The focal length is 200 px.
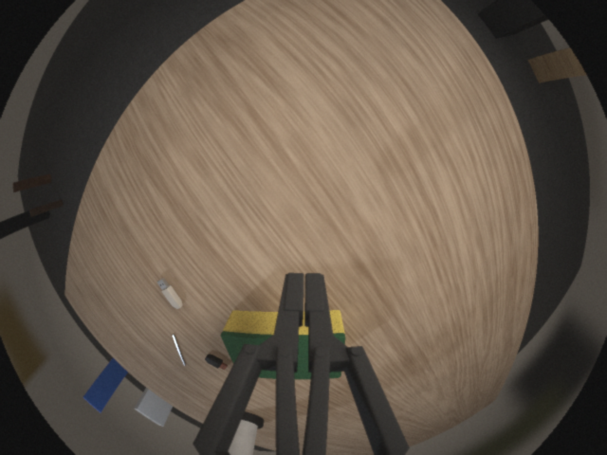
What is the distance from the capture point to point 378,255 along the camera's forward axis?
0.171 metres

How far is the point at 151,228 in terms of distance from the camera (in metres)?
0.170

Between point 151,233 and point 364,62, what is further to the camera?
point 151,233

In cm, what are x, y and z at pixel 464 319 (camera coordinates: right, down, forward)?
(22.9, 13.2, 19.9)

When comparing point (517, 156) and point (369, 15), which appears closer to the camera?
point (369, 15)

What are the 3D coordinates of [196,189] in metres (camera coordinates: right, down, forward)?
(-0.094, -0.034, 0.158)

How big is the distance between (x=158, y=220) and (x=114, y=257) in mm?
122

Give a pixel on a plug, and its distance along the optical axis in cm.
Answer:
(170, 294), 18.2 cm

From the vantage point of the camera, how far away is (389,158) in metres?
0.147

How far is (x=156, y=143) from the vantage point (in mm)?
145

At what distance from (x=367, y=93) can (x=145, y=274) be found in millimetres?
302

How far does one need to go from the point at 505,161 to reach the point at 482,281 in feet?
0.499

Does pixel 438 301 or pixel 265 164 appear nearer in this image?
pixel 265 164

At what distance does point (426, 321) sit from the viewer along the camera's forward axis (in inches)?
7.73

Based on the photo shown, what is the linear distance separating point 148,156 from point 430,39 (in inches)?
12.07

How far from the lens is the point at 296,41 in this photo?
4.65 inches

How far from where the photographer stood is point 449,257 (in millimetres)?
171

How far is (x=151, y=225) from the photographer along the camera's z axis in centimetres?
16.9
